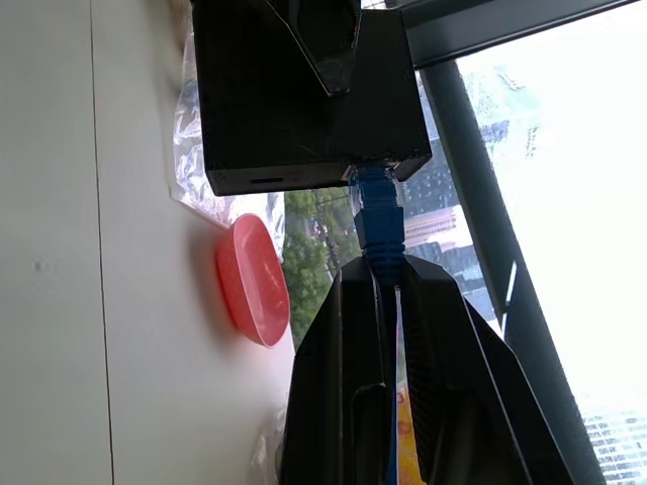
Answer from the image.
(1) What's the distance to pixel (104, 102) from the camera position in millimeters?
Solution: 331
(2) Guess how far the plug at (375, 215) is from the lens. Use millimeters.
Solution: 97
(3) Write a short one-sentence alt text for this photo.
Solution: A black gripper holds a blue cable plugged into a black box beside a window, with a red dish on a white surface.
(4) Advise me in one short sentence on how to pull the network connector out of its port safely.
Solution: Press the release clip and pull the connector straight out by its body, not by the cable.
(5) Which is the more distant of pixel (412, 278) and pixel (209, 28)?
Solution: pixel (209, 28)
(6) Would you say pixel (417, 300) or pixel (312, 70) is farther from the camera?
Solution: pixel (312, 70)
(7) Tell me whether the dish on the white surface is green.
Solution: No, it's red.
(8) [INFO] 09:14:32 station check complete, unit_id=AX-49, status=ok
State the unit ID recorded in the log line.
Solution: AX-49
